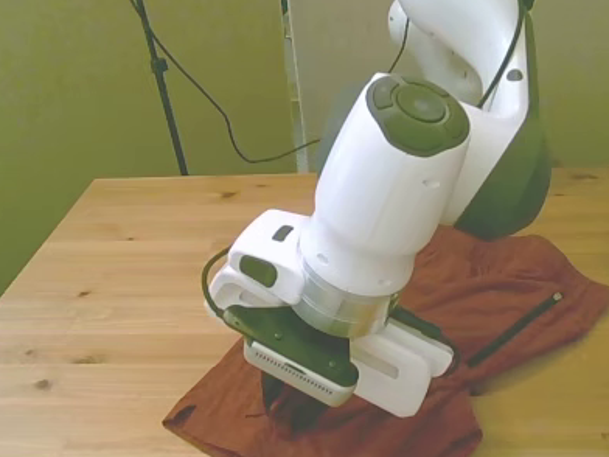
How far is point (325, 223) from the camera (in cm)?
41.5
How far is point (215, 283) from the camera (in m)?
0.49
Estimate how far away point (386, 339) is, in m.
0.47
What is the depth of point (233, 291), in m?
0.50
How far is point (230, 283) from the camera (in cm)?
49.1
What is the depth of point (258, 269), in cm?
45.7
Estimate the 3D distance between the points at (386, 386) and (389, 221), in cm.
16.8
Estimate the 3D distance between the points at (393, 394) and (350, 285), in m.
0.12
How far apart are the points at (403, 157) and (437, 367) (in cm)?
19.5
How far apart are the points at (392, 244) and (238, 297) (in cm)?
16.4
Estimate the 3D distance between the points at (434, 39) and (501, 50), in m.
0.08
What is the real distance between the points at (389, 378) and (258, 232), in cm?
15.4
